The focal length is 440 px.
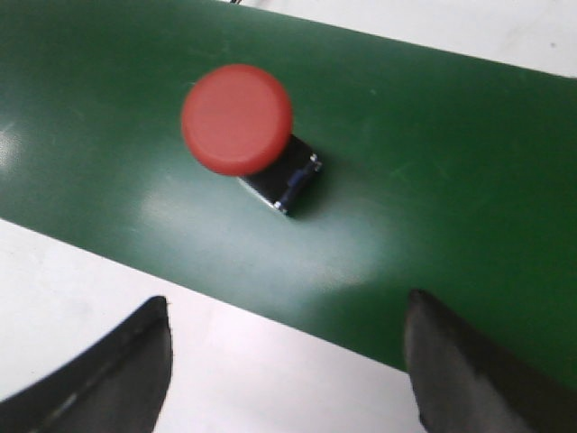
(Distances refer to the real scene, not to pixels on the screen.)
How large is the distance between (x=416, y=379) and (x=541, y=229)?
125 millimetres

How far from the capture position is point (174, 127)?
232mm

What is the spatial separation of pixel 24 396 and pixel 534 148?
21.1 centimetres

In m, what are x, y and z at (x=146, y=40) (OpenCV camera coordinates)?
(-0.076, -0.090, 0.243)

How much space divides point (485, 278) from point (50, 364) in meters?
0.27

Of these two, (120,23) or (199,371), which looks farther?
(199,371)

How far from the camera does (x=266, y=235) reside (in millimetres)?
215

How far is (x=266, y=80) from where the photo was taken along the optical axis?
137 millimetres

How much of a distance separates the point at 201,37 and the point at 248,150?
0.434ft

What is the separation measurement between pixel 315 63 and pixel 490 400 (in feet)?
0.61

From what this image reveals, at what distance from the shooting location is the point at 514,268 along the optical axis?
0.20 m

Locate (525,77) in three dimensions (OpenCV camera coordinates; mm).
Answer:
(112, -60, 209)

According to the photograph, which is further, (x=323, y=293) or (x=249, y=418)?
(x=249, y=418)

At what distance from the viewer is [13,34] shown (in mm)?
257

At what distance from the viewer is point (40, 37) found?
0.834 ft

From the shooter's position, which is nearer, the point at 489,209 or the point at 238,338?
the point at 489,209

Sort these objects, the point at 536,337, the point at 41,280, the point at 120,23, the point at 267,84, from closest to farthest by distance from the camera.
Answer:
the point at 267,84 < the point at 536,337 < the point at 120,23 < the point at 41,280

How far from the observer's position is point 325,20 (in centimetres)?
30.3

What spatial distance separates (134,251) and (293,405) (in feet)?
0.43

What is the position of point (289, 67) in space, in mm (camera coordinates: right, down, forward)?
(2, -71, 228)

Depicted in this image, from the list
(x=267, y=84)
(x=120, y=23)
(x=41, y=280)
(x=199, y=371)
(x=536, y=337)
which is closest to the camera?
(x=267, y=84)

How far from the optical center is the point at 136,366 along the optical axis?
90 millimetres

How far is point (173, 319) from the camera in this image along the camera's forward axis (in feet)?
0.93
